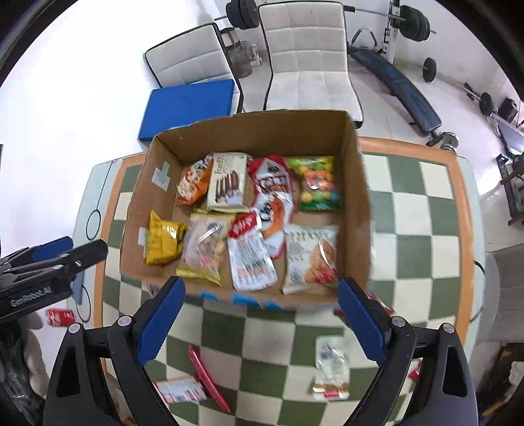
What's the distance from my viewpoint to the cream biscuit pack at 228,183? 0.321 metres
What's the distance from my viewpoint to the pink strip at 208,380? 0.266 metres
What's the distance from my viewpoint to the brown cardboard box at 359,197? 0.218 metres
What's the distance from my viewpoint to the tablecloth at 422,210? 0.265 metres
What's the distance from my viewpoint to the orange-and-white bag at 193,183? 0.329 metres
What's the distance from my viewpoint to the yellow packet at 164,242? 0.299 metres
